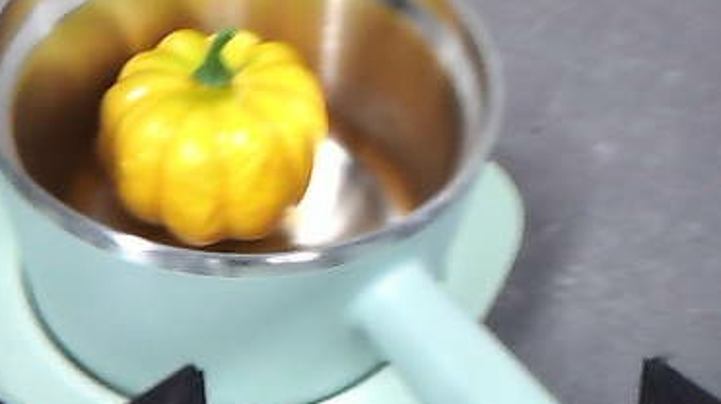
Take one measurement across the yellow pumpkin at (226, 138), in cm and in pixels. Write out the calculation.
Actual size ≈ 8.0 cm
Edges: (98, 138), (325, 138)
Size in pixels = 325 - 98 = 227 px
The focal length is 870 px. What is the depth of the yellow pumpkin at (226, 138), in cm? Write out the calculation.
Distance = focal length · actual size / size in pixels = 870 · 8.0 / 227 = 30.7 cm
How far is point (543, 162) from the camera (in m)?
0.47
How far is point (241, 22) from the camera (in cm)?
33.8
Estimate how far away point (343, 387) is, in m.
0.29
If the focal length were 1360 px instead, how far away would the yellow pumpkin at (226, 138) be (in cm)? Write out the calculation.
Distance = focal length · actual size / size in pixels = 1360 · 8.0 / 227 = 47.9 cm
